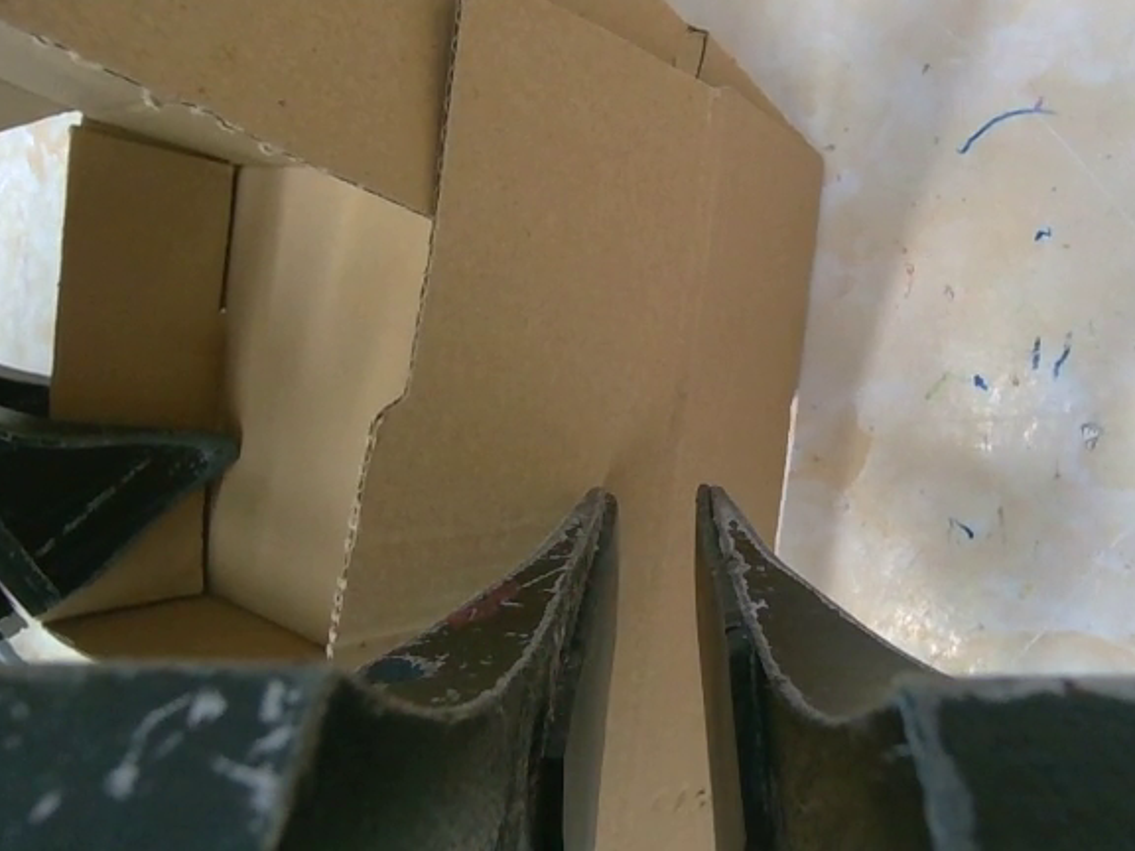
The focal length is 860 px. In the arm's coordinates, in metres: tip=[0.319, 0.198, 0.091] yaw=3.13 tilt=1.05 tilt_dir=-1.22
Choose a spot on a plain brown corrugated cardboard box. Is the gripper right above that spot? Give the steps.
Plain brown corrugated cardboard box: at (576, 166)
Spot straight below the gripper: (820, 489)
Gap right in the image ~ -0.009 m
Gap up in the image ~ 0.057 m
Image right, in the arm's axes = (cos(yaw), sin(yaw)) = (cos(3.13), sin(3.13)) = (-1.000, 0.012)
Image up, in the arm's axes = (-sin(yaw), cos(yaw)) = (-0.012, -1.000)
Move = gap right * image right + gap up * image up = -0.009 * (-1.000, 0.012) + 0.057 * (-0.012, -1.000) = (0.008, -0.057) m
Target = tip + move = (0.319, 0.198) + (0.008, -0.057) = (0.327, 0.141) m
Length of the move = sqrt(0.008**2 + (-0.057)**2) = 0.058 m
Lined up (within 0.02 m)? 0.058 >= 0.02, so no
